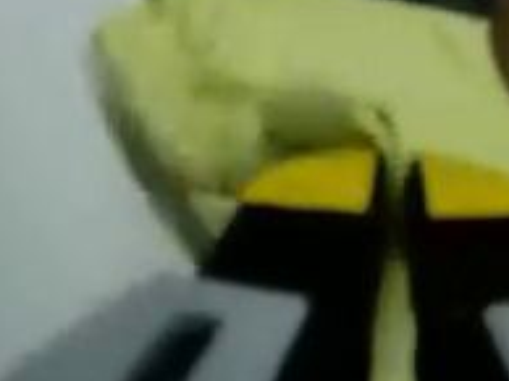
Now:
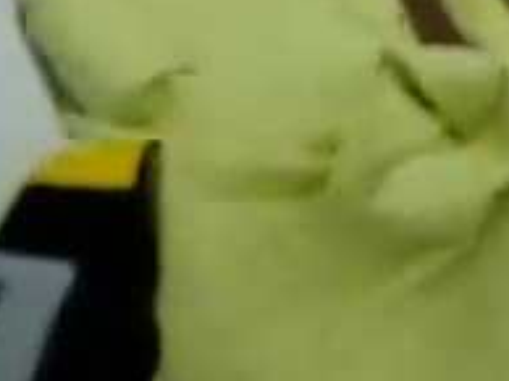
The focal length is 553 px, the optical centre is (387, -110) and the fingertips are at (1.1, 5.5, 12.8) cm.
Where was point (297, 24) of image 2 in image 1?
[412, 66]
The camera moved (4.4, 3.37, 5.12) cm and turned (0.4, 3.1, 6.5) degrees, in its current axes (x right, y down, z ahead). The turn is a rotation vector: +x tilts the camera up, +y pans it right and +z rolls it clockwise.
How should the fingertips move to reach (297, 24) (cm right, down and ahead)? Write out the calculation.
Same point in image 1: (412, 66)
Lens distortion: small
Without the rotation = (412, 66) rotated by (-0.4, -3.1, -6.5) degrees = (402, 68)
Parallax in x = 402 - 297 = 105 px
Pixels from centre = 402 - 387 = 15 px
Depth = (focal length * move right - pixels from centre * move ahead) / parallax = (553 * 4.4 - 15 * 5.12) / 105 = (2433.2 - 76.8) / 105 = 2356.4 / 105 = 22.4 cm
Right of the camera ~ -3.7 cm
Down from the camera ~ 5.6 cm
From the fingertips = (right, down, depth) - fingertips = (-3.7, 5.6, 22.4) - (1.1, 5.5, 12.8) = (-4.8, 0.1, 9.6) cm
If I closed now, would that point be between the fingertips? no
